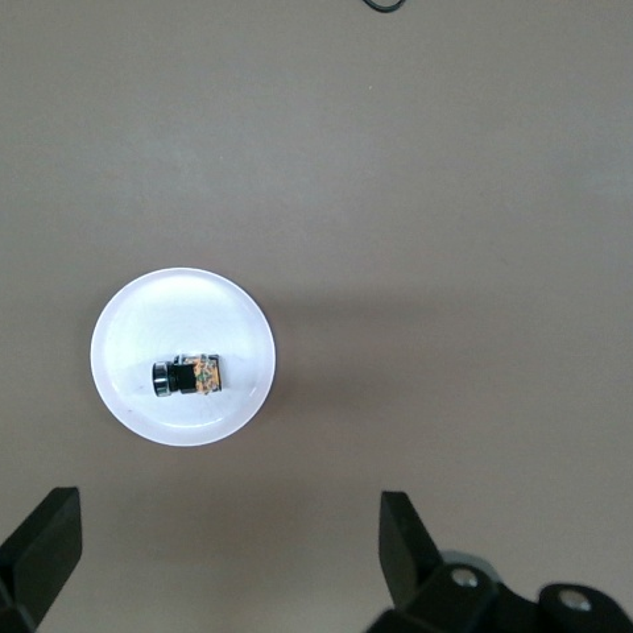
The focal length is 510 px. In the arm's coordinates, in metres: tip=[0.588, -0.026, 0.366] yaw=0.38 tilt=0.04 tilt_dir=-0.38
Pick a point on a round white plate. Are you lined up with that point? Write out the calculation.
Round white plate: at (169, 313)
Where the gripper would land: (244, 327)
Offset right in the image: about -0.075 m
Offset up in the image: about 0.015 m
Image right, in the arm's axes = (cos(yaw), sin(yaw)) = (cos(0.38), sin(0.38)) = (0.929, 0.371)
Image up, in the arm's axes = (-sin(yaw), cos(yaw)) = (-0.371, 0.929)
Move = offset right * image right + offset up * image up = -0.075 * (0.929, 0.371) + 0.015 * (-0.371, 0.929) = (-0.075, -0.014) m
Goal = tip + move = (0.588, -0.026) + (-0.075, -0.014) = (0.513, -0.040) m
Distance to move = sqrt((-0.075)^2 + (-0.014)^2) = 0.076 m
Lined up (within 0.02 m)? 0.076 >= 0.02, so no
